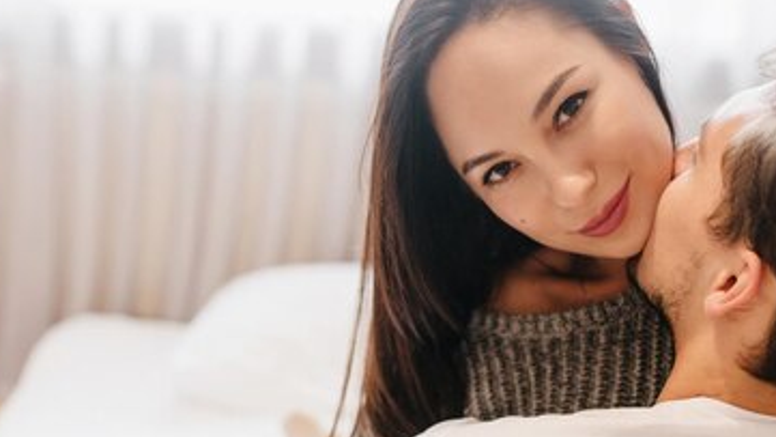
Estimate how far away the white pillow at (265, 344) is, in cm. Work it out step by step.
Edge pixels: (176, 345), (349, 344)
Physical span ≈ 30.4 cm
Apparent span = sqrt((349 - 176)^2 + (345 - 344)^2) = 173 px
Focal length ≈ 1390 px
Depth = focal length * physical span / apparent span = 1390 * 30.4 / 173 = 244.3 cm
